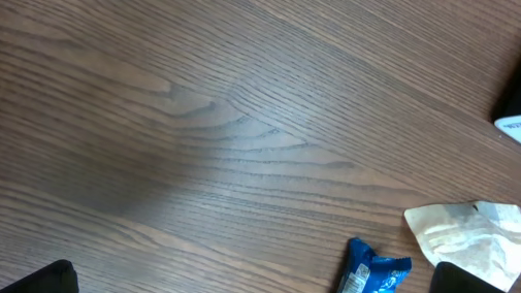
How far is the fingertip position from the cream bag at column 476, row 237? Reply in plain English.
The fingertips are 37.9 cm from the cream bag at column 476, row 237.
